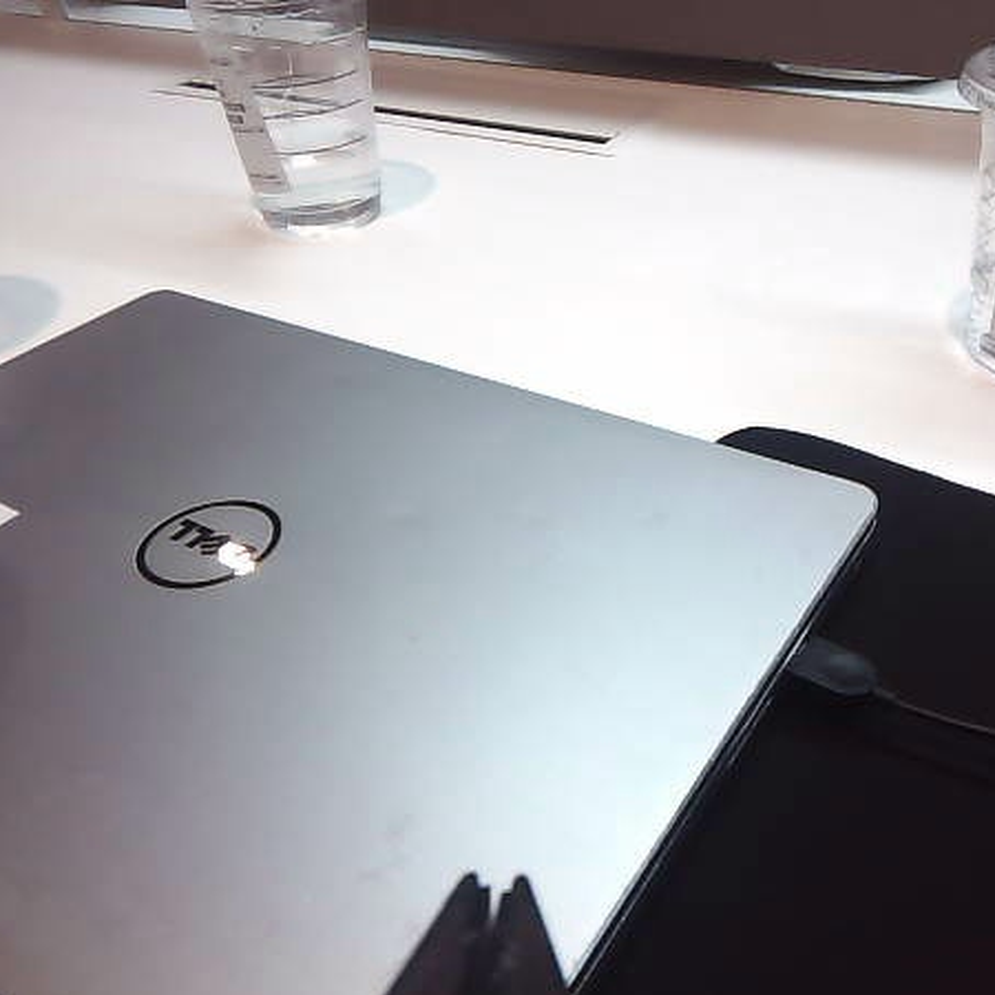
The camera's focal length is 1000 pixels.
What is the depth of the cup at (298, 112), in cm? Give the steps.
Physical size ≈ 7.3 cm
Edges: (228, 119), (373, 106)
Size in pixels = √((373 - 228)² + (119 - 106)²) = 146 px
Depth = focal length × physical size / size in pixels = 1000 × 7.3 / 146 = 50.0 cm
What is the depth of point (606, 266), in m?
0.495
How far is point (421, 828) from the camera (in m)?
0.214
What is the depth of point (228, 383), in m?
0.372
